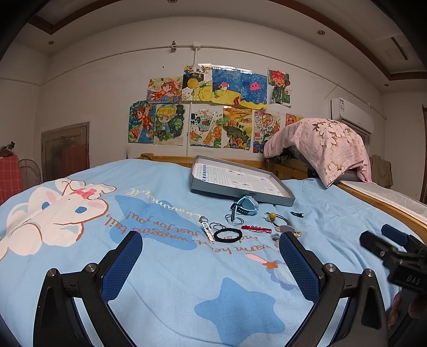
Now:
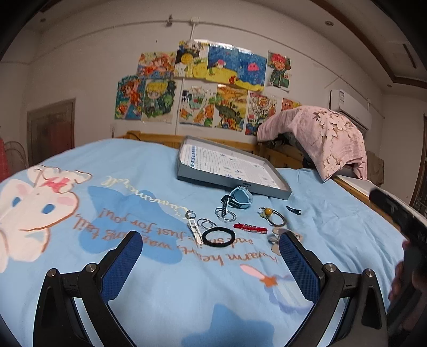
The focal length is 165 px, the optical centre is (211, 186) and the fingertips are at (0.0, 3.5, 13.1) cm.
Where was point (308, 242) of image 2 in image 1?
[308, 238]
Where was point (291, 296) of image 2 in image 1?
[290, 276]
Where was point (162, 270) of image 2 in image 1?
[180, 254]
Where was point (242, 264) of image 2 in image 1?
[247, 253]
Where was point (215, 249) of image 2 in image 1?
[224, 244]
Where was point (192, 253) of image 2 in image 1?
[205, 244]
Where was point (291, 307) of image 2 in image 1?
[290, 285]
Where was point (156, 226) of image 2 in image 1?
[174, 226]
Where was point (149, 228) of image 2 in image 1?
[169, 227]
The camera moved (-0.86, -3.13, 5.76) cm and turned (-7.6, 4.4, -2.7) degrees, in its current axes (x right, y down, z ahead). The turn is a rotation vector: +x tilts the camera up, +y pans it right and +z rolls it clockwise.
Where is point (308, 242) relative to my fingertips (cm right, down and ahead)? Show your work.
In image 1: (308, 238)
Lens distortion: noticeable, but triangulation still works here
Corrected for the turn = (308, 238) rotated by (7.6, -4.4, 2.7) degrees = (287, 217)
Disparity in y = 217 - 242 = -25 px
Pixels from centre = 217 - 186 = 31 px
Depth = (focal length * move down - pixels from centre * move ahead) / disparity = (165 * (-3.13) - 31 * 5.76) / (-25) = (-516.45 - 178.56) / (-25) = -695.01 / (-25) = 27.8 cm
Right of the camera ~ 19.5 cm
Down from the camera ~ 11.4 cm
From the fingertips = (right, down, depth) - fingertips = (19.5, 11.4, 27.8) - (0.0, 3.5, 13.1) = (19.5, 7.9, 14.7) cm
Is that point where the fingertips would close? no
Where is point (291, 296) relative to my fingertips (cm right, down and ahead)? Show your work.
In image 1: (290, 276)
Lens distortion: too large to triangulate
Depth ~ 15.6 cm
Right of the camera ~ 10.1 cm
Down from the camera ~ 14.0 cm
From the fingertips = (right, down, depth) - fingertips = (10.1, 14.0, 15.6) - (0.0, 3.5, 13.1) = (10.1, 10.5, 2.5) cm
Is that point where the fingertips would close? no
